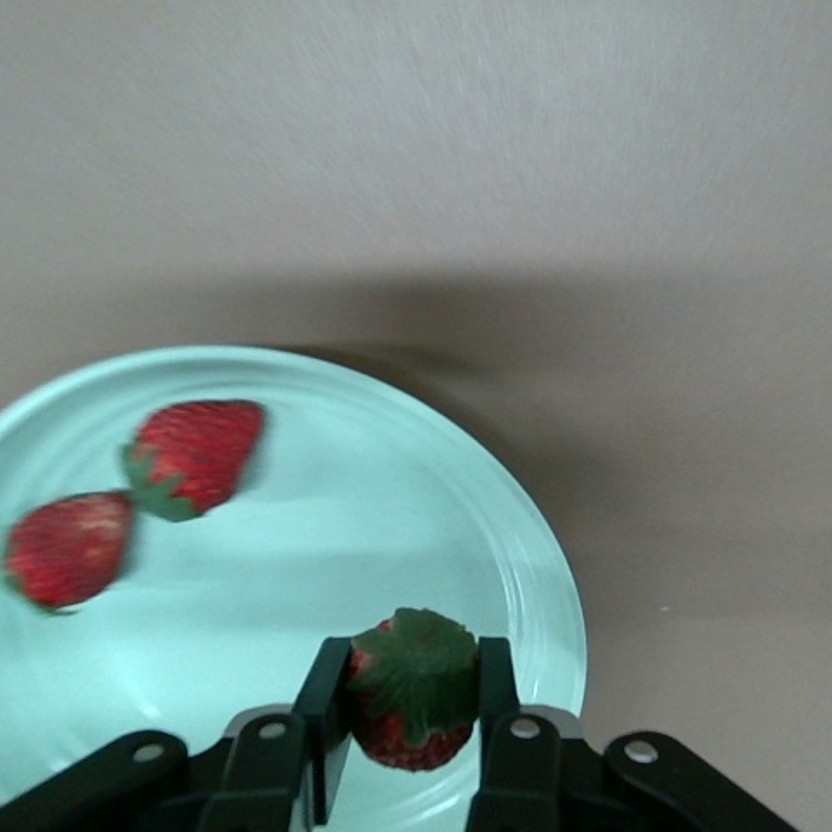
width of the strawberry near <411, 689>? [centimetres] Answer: Approximately 3 cm.
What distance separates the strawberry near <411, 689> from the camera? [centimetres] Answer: I'd estimate 14 cm.
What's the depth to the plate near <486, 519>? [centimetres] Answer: It's roughly 20 cm from the lens.
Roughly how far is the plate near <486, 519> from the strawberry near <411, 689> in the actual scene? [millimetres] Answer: I get 72 mm.
